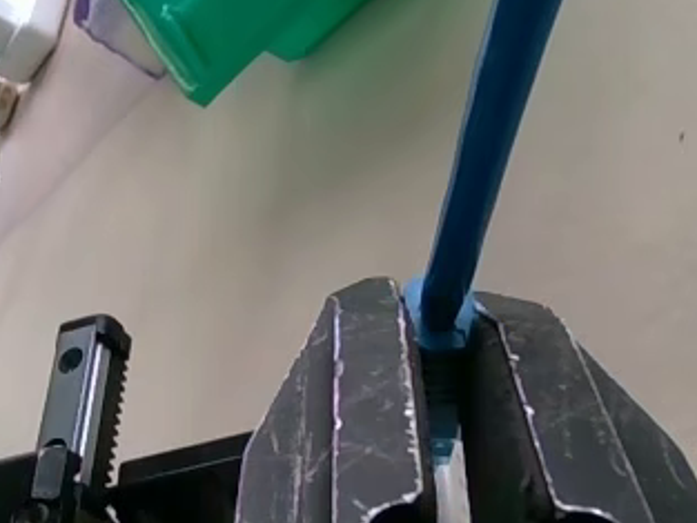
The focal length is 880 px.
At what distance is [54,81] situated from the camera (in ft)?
2.06

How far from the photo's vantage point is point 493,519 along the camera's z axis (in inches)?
2.92

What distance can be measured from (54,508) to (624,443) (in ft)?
0.33

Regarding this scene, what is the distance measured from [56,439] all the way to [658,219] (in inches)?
4.45

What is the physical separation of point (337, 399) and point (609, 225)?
10.6 centimetres

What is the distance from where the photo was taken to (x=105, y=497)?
0.15 metres

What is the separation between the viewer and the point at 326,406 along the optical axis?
7.3cm

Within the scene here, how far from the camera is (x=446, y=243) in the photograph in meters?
0.08

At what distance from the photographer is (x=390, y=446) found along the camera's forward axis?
0.219 feet

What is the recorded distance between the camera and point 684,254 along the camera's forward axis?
0.486 ft

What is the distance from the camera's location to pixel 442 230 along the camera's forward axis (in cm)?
8.2

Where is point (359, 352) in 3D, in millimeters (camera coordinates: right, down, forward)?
(1, 8, 79)

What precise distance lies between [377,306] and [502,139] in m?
0.02

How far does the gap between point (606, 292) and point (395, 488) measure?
10.5cm

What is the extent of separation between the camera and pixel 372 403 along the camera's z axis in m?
0.07

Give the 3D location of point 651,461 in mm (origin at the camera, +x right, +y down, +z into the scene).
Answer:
(24, 16, 69)

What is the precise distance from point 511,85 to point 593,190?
104 millimetres

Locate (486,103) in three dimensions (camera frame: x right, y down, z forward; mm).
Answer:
(11, -13, 74)
